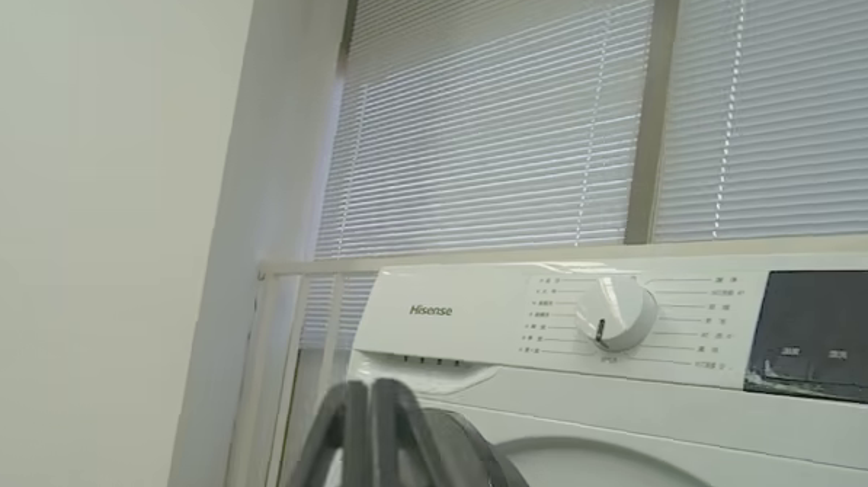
**When you look at this picture and think about how far things are from the camera, which would you say is nearer, the knob or the washing machine? Answer in JSON.**
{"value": "washing machine"}

**How wide is the knob, for grasping purposes in metres? Answer in JSON.**
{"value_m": 0.058}

**what is distance between the washing machine at (842,444) and the white railing at (266,441)
In metres, please. Answer in JSON.**
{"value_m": 1.679}

**How far from the camera would you say the white railing at (266,441) is in metres? Answer in JSON.**
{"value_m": 1.957}

